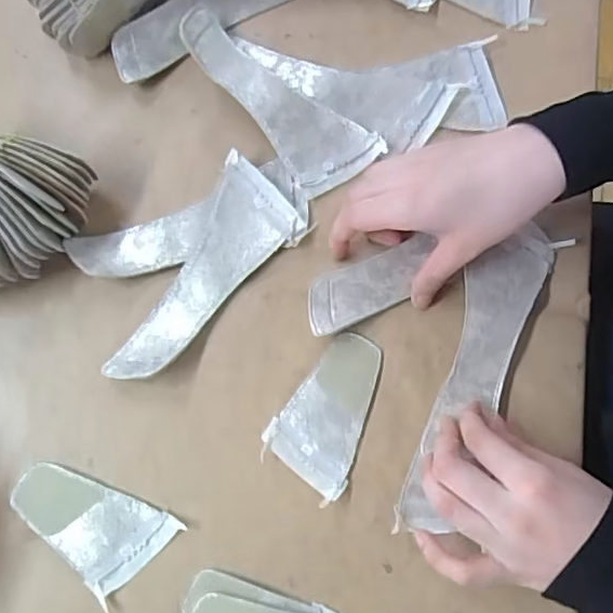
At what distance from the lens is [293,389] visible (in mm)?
394

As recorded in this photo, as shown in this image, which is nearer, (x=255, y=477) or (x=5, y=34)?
(x=255, y=477)

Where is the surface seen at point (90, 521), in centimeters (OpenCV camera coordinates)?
(-12.8, 13.1, 38.3)

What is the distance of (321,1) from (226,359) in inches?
10.74

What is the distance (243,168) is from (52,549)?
26.7cm

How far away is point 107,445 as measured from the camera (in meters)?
0.40

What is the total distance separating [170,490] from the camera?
38.6cm

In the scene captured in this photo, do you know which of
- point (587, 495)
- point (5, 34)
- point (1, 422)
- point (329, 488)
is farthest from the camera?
point (5, 34)

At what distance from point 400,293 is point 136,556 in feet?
0.75

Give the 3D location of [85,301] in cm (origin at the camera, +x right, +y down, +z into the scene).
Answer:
(-14.2, -0.2, 42.4)

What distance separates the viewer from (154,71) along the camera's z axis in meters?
0.46

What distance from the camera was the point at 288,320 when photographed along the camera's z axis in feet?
1.32

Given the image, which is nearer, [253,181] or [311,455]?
[311,455]

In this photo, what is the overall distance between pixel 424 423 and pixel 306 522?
0.10 metres

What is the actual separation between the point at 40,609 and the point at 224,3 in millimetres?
422

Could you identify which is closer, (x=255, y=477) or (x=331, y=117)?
(x=255, y=477)

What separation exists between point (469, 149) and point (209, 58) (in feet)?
0.65

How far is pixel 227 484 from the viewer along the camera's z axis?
384 millimetres

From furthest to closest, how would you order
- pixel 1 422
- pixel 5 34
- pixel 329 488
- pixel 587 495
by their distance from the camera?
pixel 5 34, pixel 1 422, pixel 329 488, pixel 587 495

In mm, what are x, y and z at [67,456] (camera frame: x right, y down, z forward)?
(-146, 95, 399)

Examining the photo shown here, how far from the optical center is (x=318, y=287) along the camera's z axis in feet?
1.31

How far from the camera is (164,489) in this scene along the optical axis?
38.7 cm

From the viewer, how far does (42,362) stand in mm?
415
